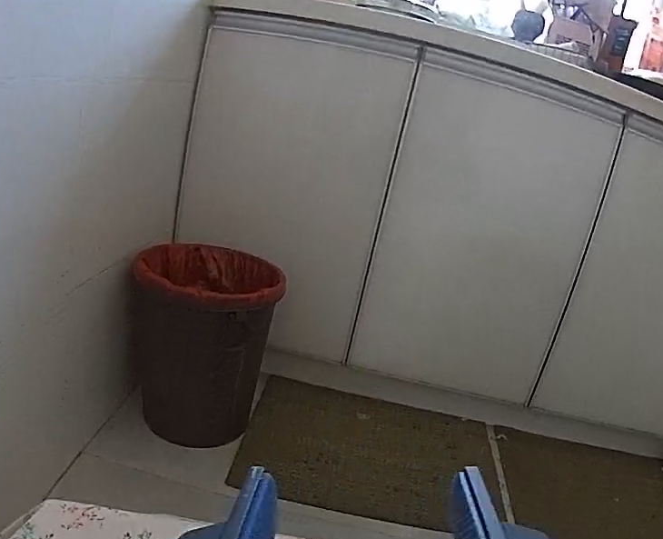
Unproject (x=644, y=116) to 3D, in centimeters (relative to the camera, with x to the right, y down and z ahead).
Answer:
(58.4, -31.0, 92.2)

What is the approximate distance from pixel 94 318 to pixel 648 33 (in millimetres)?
1625

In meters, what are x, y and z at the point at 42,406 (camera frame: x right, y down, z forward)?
(-0.416, 0.181, 0.705)

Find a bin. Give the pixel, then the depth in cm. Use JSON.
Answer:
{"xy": [207, 354], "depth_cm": 87.0}

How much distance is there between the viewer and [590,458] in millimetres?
1110

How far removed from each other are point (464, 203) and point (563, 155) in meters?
0.21

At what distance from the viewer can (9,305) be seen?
59.3cm

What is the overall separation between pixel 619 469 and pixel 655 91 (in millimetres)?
856

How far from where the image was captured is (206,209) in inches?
42.88

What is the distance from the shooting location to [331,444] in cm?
101.4

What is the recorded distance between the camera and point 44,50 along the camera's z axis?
540 millimetres

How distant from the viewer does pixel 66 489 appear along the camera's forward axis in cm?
76.7

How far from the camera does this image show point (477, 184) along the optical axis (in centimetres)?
100.7

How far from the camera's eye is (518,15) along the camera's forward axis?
143.6cm

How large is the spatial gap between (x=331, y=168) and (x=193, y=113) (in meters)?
0.29

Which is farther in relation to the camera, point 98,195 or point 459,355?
point 459,355

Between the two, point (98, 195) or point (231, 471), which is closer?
point (98, 195)

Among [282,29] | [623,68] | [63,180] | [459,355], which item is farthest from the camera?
[623,68]
